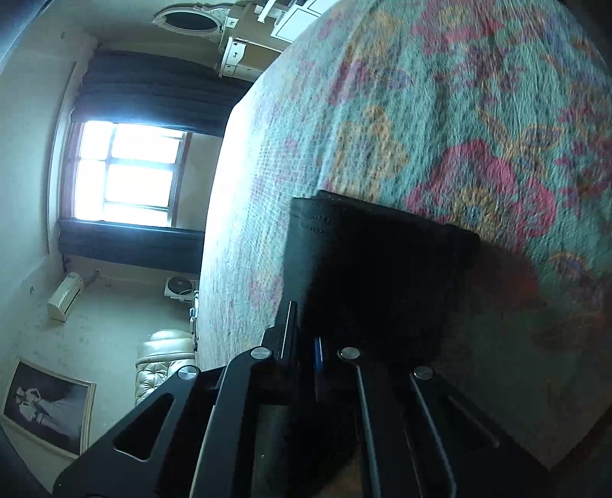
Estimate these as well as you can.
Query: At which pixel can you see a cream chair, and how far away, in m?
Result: (x=165, y=360), 1.62 meters
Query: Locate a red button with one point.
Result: There isn't a red button in this view.
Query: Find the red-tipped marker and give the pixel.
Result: I don't see any red-tipped marker in this image.
